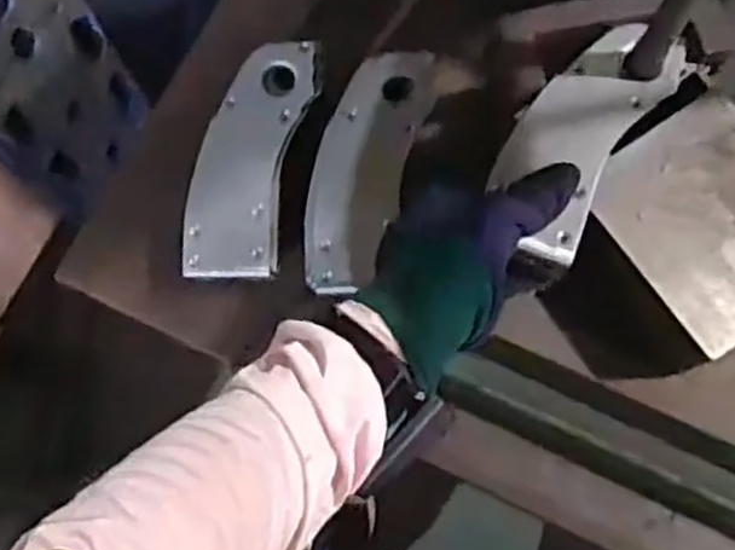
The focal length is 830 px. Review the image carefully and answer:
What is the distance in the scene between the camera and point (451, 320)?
45.1 centimetres

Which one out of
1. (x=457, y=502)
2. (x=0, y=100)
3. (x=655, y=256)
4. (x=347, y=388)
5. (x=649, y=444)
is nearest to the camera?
(x=347, y=388)

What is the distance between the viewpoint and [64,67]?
767 millimetres

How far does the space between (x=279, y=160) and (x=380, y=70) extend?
0.096 meters

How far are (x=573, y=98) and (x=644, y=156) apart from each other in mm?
55

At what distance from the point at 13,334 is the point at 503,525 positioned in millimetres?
784

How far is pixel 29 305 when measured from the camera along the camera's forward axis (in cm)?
127.6

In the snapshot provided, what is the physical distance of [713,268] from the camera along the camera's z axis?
48.4 cm

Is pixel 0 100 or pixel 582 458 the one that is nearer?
pixel 582 458

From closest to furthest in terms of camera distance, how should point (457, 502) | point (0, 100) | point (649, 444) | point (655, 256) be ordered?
point (655, 256) < point (649, 444) < point (0, 100) < point (457, 502)

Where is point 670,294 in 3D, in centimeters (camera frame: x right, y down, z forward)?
(17.2, 0.9, 47.7)

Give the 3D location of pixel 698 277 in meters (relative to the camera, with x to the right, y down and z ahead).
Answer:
(0.190, 0.000, 0.482)

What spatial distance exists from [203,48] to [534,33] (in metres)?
0.301

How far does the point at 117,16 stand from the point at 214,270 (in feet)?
1.970

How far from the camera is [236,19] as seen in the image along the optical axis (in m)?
0.685

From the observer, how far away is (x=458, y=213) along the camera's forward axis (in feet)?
1.483

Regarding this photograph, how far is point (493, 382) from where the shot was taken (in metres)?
0.592

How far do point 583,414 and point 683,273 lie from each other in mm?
144

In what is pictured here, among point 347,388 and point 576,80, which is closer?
point 347,388

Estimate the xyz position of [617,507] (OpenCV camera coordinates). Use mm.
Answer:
(171, 155, 594)

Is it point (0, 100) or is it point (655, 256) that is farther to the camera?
point (0, 100)

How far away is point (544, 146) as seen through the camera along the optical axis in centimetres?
49.7

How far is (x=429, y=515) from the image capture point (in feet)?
4.179
